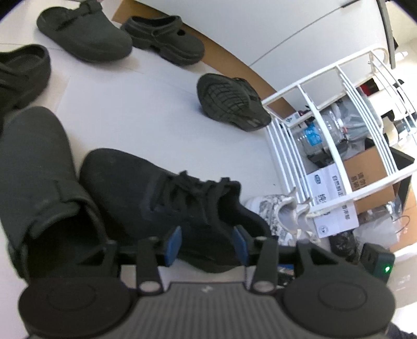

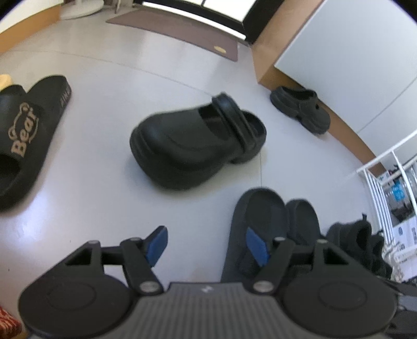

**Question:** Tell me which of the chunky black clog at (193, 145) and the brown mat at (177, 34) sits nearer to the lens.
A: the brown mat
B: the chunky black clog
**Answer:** B: the chunky black clog

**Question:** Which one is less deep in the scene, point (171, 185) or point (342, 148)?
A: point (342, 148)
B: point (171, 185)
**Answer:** B: point (171, 185)

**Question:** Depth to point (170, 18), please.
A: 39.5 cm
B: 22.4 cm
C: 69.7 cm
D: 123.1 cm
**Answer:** C: 69.7 cm

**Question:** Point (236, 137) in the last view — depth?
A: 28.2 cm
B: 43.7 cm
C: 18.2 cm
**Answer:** A: 28.2 cm

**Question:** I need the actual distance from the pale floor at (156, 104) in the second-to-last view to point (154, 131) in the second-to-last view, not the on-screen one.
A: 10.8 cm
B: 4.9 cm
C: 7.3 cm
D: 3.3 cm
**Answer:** C: 7.3 cm

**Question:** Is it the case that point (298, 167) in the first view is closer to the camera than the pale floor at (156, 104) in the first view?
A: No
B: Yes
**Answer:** A: No

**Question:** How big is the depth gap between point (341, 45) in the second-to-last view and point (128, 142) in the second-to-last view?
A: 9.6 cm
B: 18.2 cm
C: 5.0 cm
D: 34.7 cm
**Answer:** B: 18.2 cm

